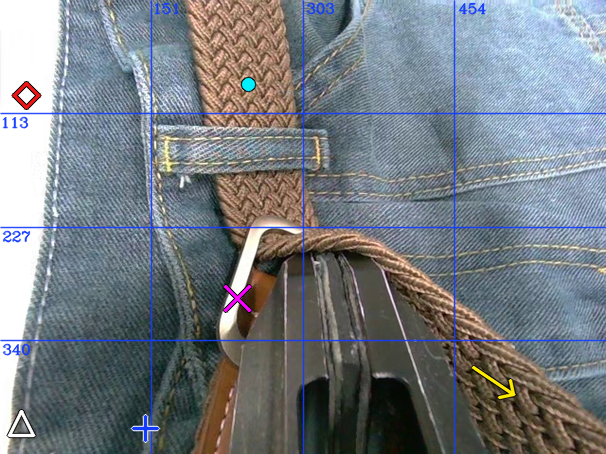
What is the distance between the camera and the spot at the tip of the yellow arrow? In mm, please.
73 millimeters.
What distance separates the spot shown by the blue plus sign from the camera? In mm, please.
78 millimeters.
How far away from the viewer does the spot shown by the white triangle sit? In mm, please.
72 millimeters.
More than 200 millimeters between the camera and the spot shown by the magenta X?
No.
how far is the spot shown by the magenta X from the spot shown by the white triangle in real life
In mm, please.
48 millimeters.
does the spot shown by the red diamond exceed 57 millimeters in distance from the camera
Yes.
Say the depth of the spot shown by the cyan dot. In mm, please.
105 millimeters.
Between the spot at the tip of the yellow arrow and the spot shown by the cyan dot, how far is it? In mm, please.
98 millimeters.
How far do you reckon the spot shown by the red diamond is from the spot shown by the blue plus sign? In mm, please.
92 millimeters.
